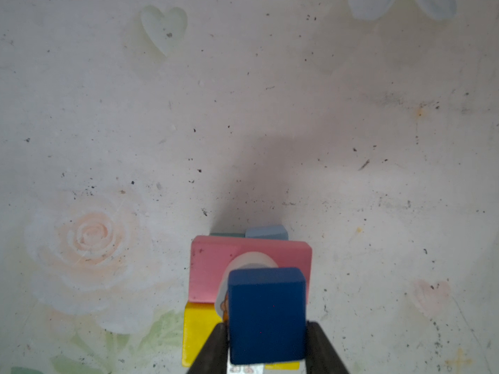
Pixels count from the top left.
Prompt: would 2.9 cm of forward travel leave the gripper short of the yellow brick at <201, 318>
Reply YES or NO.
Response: NO.

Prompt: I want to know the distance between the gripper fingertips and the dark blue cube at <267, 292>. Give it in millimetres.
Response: 21 mm.

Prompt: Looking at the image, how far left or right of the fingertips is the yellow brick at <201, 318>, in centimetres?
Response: Left: 3.1 cm.

